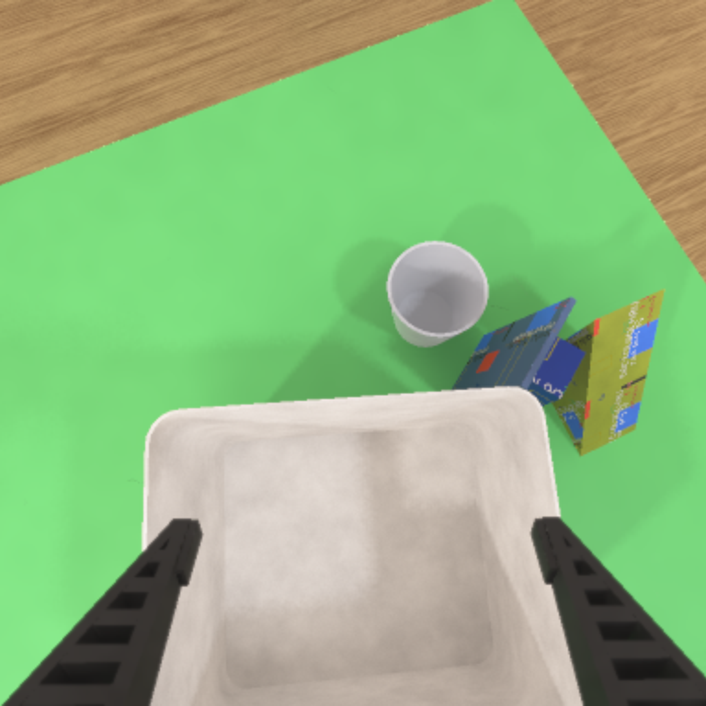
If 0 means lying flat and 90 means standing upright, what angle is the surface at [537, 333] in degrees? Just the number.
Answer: 79
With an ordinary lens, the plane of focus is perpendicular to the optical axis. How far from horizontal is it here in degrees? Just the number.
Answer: 14
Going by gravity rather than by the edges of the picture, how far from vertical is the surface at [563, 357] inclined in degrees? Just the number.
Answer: 90
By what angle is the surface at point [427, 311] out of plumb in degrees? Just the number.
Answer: 90
